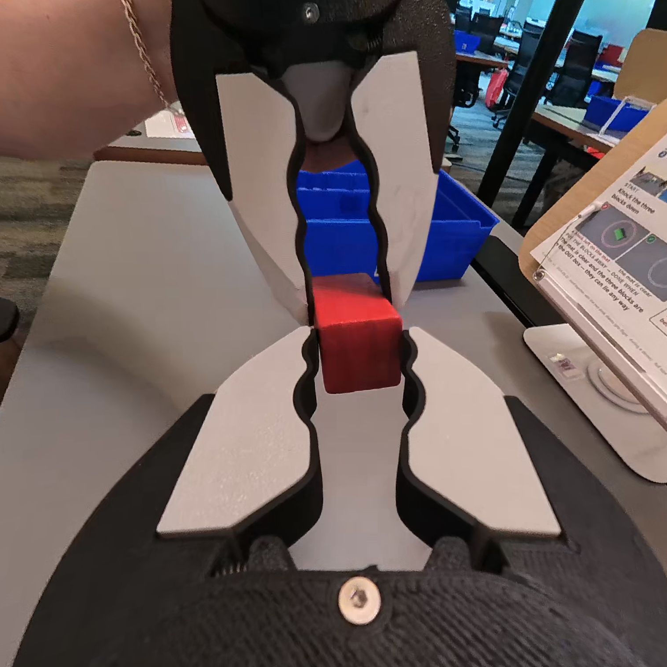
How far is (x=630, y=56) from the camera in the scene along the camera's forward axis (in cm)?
147.3

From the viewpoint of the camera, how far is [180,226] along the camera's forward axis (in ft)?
1.830

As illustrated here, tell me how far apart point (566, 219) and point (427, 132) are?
13.86 inches

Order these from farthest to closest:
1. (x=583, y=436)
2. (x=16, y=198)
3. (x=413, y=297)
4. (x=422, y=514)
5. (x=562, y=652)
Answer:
(x=16, y=198) → (x=413, y=297) → (x=583, y=436) → (x=422, y=514) → (x=562, y=652)

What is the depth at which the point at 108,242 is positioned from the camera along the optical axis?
50.6cm

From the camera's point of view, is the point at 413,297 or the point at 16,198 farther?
the point at 16,198

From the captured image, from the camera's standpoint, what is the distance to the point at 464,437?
0.254 ft

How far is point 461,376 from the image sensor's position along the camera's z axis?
97 millimetres

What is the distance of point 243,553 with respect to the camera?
0.064 meters

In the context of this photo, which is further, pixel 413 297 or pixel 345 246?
pixel 413 297

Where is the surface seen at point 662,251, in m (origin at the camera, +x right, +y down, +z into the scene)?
(0.302, -0.074, 0.306)

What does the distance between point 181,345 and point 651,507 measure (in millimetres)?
492

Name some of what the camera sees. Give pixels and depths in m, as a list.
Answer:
- red block (360, 355): 0.131 m

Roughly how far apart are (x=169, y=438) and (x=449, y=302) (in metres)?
0.476

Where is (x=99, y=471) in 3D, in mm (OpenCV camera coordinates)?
(-180, 109, 286)

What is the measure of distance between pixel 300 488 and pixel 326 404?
0.288 metres

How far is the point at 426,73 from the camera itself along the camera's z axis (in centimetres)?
12.9

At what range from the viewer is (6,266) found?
1.591m
